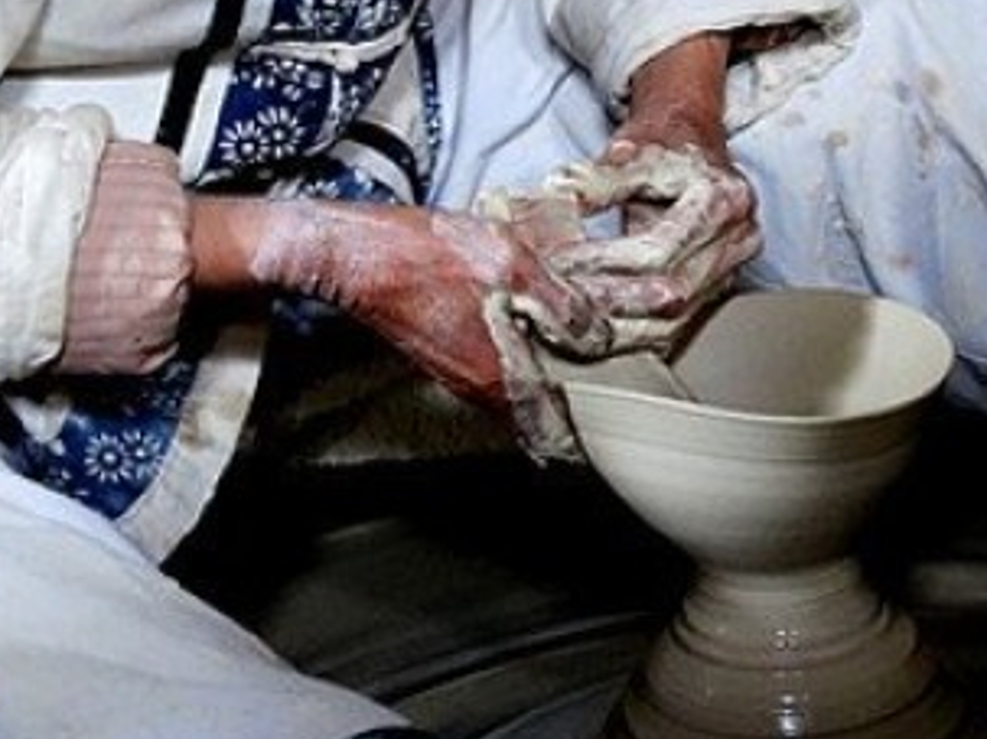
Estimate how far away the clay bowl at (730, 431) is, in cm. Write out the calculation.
Edge pixels: (553, 367), (953, 367)
Real size ≈ 33.2 cm
Size in the image = 953 - 553 = 400 px
Focal length ≈ 3300 px
Distance from the camera = focal length · real size / size in the image = 3300 · 33.2 / 400 = 273.9 cm
